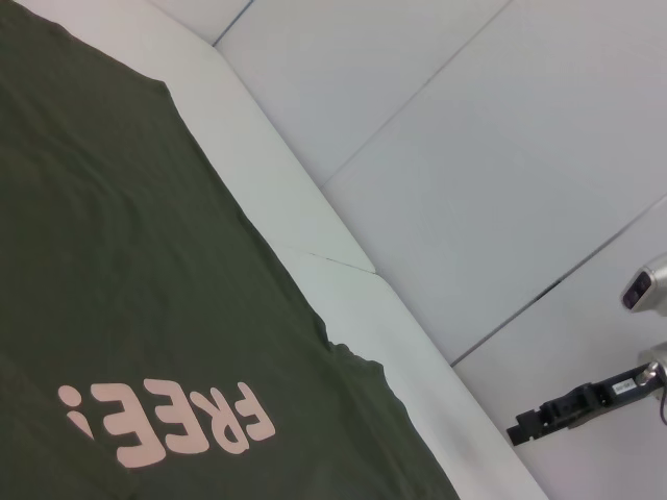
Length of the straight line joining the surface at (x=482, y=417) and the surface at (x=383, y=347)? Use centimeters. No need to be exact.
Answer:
Roughly 21 cm
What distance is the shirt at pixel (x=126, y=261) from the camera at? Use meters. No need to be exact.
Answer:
Roughly 0.47 m
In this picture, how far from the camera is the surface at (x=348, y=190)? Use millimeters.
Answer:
Roughly 1053 mm
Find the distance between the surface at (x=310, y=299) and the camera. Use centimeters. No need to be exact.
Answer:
Roughly 69 cm
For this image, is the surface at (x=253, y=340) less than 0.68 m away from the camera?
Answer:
Yep
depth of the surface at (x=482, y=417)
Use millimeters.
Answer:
Roughly 863 mm
